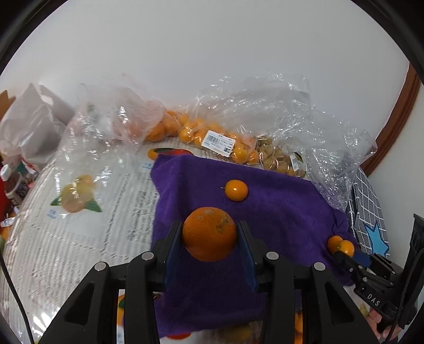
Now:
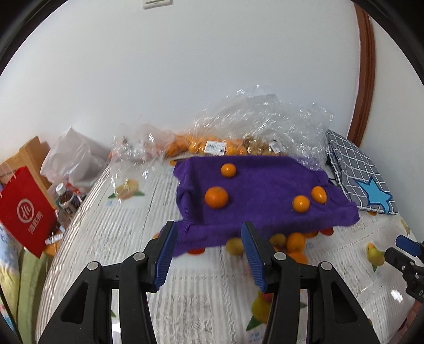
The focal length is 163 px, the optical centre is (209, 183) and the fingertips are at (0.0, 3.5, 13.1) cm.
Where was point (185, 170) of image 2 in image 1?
[170, 182]
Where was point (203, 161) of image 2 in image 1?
[200, 165]
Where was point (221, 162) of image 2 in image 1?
[226, 174]
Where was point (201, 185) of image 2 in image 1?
[192, 208]
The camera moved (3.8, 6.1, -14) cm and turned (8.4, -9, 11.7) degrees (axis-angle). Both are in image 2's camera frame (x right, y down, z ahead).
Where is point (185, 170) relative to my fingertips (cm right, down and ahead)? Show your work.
Same point in image 1: (170, 182)
Lens distortion: small
Without the rotation = (170, 182) rotated by (-8.4, 9, -11.7) degrees = (199, 211)
Disparity in y = 211 − 170 = 41 px
Pixels from centre = 211 − 183 = 28 px
Depth = (focal length × move down − pixels from centre × move ahead) ÷ disparity = (163 × 6.1 − 28 × (-14)) ÷ 41 = (994.3 − (-392)) ÷ 41 = 1386.3 ÷ 41 = 33.8 cm
Right of the camera = (x − centre x) × depth ÷ focal length = (185 − 209) × 33.8 ÷ 163 = -5.0 cm
Down from the camera = (y − centre y) × depth ÷ focal length = (170 − 183) × 33.8 ÷ 163 = -2.7 cm
From the fingertips = (right, down, depth) − fingertips = (-5.0, -2.7, 33.8) − (0.0, 3.5, 13.1) = (-5.0, -6.2, 20.7) cm
Between the fingers? no
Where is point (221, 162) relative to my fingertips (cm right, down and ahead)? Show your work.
Same point in image 1: (226, 174)
Lens distortion: small
Without the rotation = (226, 174) rotated by (-8.4, 9, -11.7) degrees = (253, 192)
Disparity in x = 253 − 221 = 32 px
Pixels from centre = 253 − 209 = 44 px
Depth = (focal length × move right − pixels from centre × move ahead) ÷ disparity = (163 × 3.8 − 44 × (-14)) ÷ 32 = (619.4 − (-616)) ÷ 32 = 1235.4 ÷ 32 = 38.6 cm
Right of the camera = (x − centre x) × depth ÷ focal length = (221 − 209) × 38.6 ÷ 163 = 2.8 cm
Down from the camera = (y − centre y) × depth ÷ focal length = (162 − 183) × 38.6 ÷ 163 = -5.0 cm
From the fingertips = (right, down, depth) − fingertips = (2.8, -5.0, 38.6) − (0.0, 3.5, 13.1) = (2.8, -8.5, 25.5) cm
Between the fingers? no
